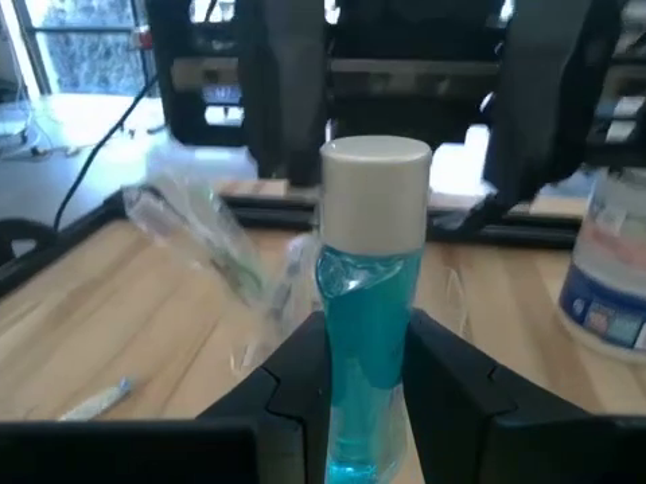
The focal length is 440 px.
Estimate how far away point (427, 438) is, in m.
0.08
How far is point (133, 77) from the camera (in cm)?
462.5
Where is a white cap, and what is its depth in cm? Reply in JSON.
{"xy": [373, 166], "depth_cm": 8.5}
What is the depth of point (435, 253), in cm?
54.4
